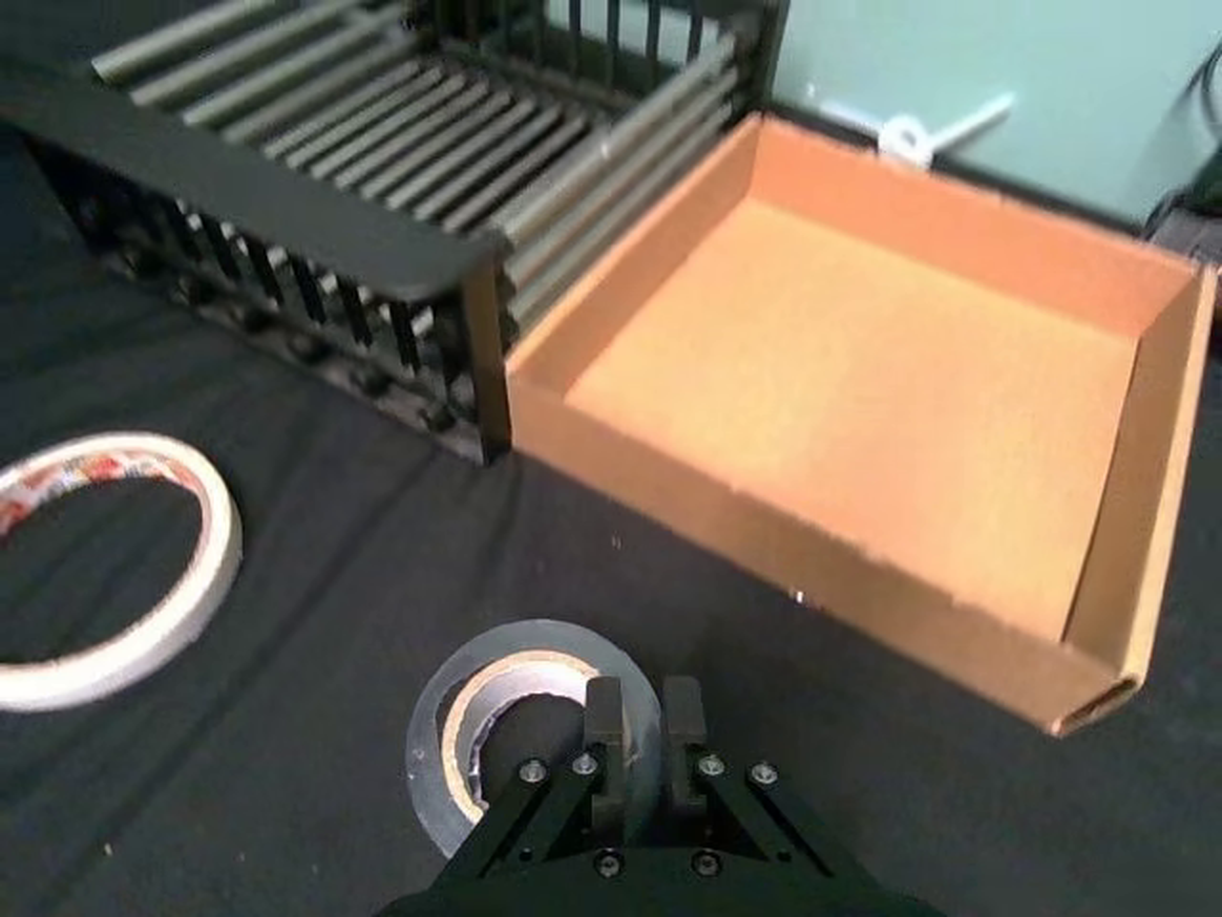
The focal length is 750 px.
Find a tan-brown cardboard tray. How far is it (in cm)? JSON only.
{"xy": [898, 386], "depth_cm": 29.9}
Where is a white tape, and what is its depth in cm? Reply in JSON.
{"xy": [73, 679], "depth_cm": 20.7}
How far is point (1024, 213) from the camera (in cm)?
31.4
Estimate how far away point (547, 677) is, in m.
0.196
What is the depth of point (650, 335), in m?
0.312
